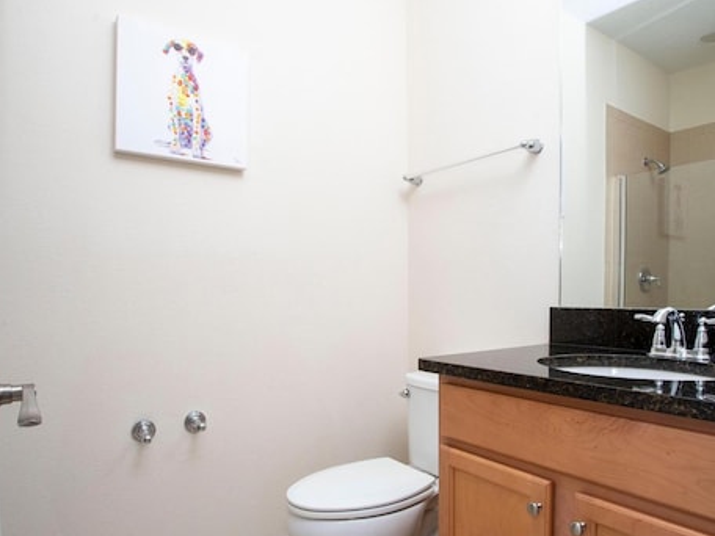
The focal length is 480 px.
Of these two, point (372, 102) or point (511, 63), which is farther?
point (372, 102)

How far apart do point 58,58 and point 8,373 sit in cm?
89

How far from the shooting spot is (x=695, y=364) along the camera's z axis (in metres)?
1.03

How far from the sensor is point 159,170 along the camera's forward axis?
5.13 feet

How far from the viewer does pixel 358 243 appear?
1947 mm

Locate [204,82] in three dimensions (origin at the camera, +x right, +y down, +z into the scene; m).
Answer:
(-0.50, -0.61, 1.61)

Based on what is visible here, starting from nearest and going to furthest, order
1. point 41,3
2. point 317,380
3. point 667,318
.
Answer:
point 667,318, point 41,3, point 317,380

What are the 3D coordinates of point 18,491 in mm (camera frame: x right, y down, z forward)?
(-911, 604, 1349)

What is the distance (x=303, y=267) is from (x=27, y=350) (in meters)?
0.86

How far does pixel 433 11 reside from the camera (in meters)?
1.94

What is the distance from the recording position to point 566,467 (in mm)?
842

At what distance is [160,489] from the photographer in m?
1.54

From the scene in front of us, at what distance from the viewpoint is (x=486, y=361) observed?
3.56 feet

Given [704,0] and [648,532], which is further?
[704,0]

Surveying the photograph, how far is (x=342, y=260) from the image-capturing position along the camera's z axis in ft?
6.26

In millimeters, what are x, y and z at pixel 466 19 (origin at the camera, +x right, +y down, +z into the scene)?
(418, -944, 1784)

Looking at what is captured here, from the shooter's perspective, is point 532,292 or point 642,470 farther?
point 532,292

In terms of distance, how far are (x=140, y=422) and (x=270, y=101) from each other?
46.0 inches

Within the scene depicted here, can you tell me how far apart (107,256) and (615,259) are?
1.51 meters

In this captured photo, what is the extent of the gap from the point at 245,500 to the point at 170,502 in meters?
0.25

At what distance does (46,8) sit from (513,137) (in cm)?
146

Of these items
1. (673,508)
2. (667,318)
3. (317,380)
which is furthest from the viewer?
(317,380)

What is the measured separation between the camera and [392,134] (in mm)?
2053
